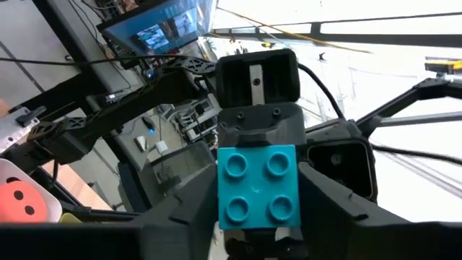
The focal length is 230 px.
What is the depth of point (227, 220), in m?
0.090
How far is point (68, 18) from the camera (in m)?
0.823
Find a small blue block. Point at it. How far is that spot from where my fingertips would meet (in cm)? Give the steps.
Where the fingertips would meet: pixel (254, 173), depth ≈ 11.0 cm
Small blue block: pixel (258, 205), depth ≈ 9.0 cm
Forward = object depth - fingertip depth = 9.0 - 11.0 = -2.0 cm
Right of the fingertips ≈ 0.0 cm
Down from the fingertips ≈ 0.9 cm
Distance = √(forward² + right² + down²) = √((-2.0)² + 0.0² + 0.9²) = 2.2 cm
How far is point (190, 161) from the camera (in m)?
2.196
